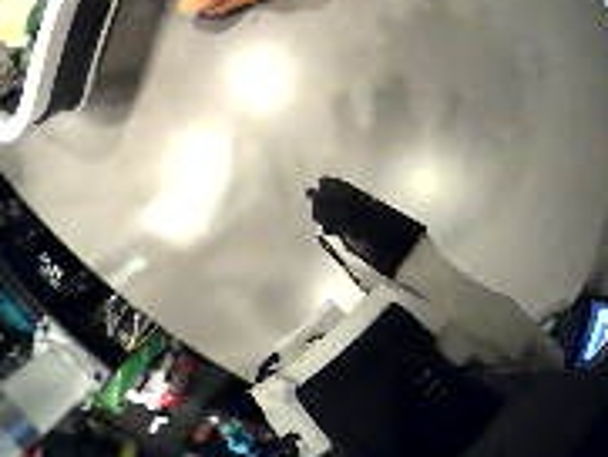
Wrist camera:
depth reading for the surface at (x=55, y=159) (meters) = 0.228
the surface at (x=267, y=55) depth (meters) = 0.212
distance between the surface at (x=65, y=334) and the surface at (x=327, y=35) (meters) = 0.512
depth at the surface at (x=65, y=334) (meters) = 0.255
